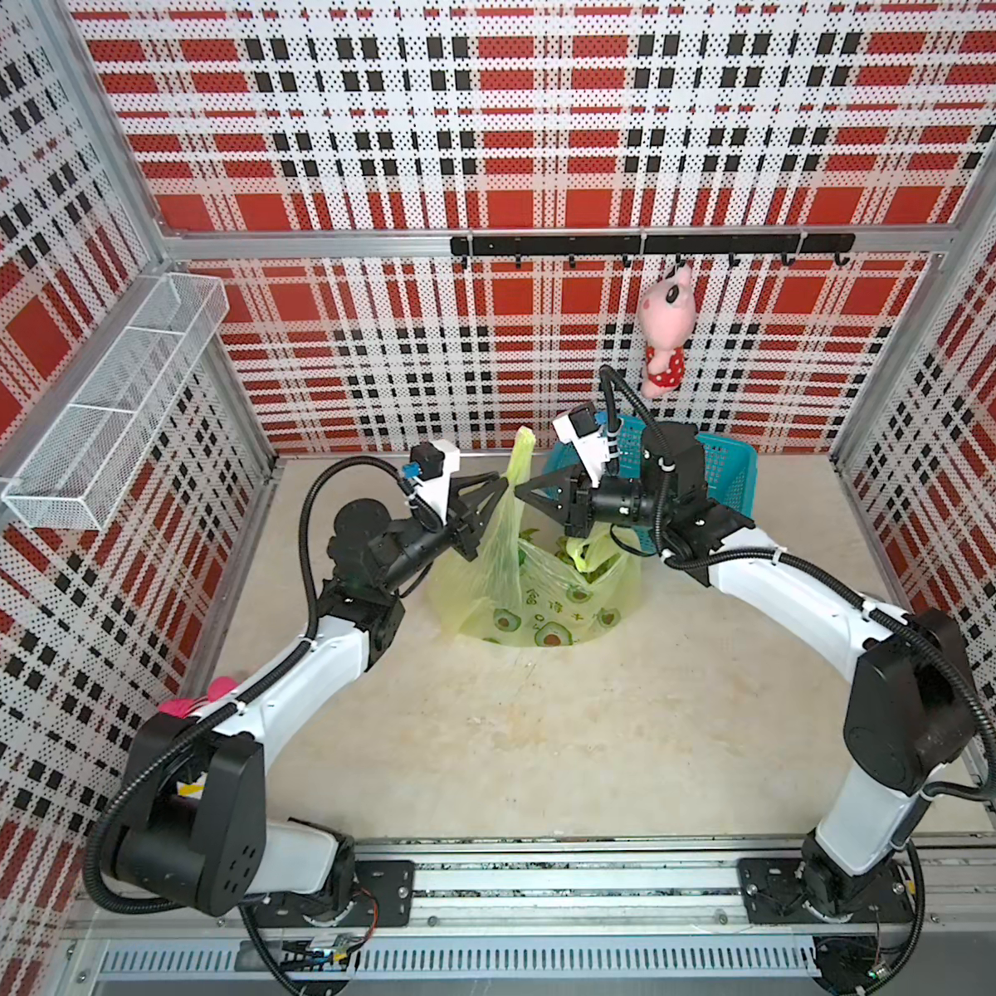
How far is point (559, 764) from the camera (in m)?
0.86
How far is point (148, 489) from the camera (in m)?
0.91
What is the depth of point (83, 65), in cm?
74.1
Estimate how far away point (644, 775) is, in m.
0.85
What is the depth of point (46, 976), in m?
0.70
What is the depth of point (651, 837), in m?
0.81
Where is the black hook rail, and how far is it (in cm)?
(571, 246), 89.7 cm
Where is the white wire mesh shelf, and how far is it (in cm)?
(84, 464), 71.2 cm
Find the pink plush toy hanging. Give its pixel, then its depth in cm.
(667, 302), 92.0 cm
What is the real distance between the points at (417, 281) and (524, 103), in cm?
30.8
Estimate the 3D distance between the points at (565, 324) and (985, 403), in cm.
65.0
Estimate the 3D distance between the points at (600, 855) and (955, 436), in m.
0.82
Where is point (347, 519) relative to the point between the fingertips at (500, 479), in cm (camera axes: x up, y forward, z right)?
-5.0, -14.0, -15.0
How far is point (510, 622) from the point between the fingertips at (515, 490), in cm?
22.8
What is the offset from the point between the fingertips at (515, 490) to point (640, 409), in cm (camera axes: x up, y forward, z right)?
7.0, -18.1, 12.3
